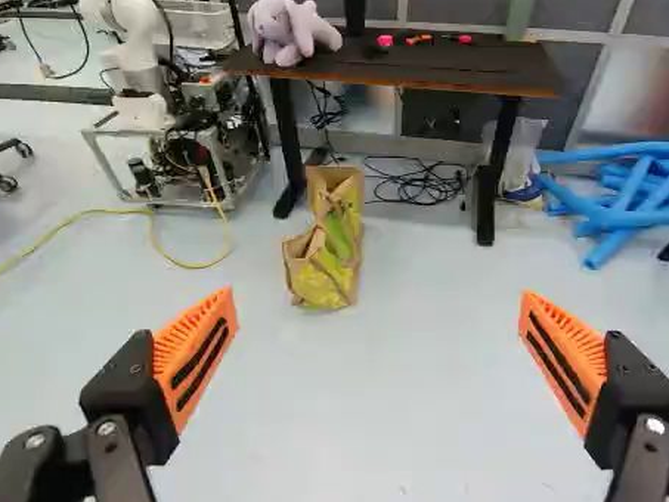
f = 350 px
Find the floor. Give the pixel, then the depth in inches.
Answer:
(x=380, y=403), 38.1 in
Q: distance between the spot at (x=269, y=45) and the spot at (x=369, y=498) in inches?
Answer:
49.3
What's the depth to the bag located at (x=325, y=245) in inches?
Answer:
43.6
